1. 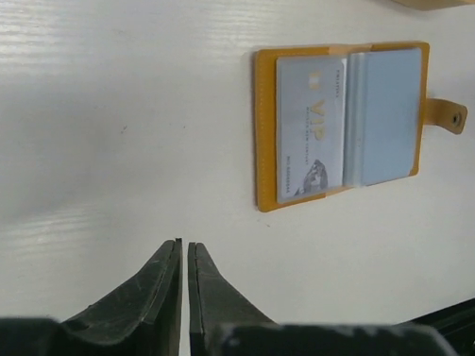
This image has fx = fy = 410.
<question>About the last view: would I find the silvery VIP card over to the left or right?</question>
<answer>Right</answer>
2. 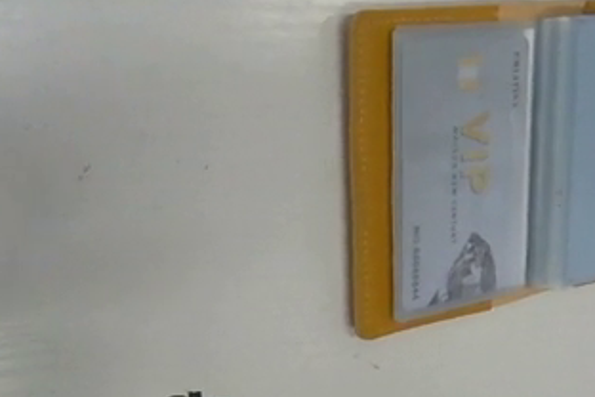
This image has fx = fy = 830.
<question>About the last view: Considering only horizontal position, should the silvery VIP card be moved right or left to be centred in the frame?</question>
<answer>Left</answer>
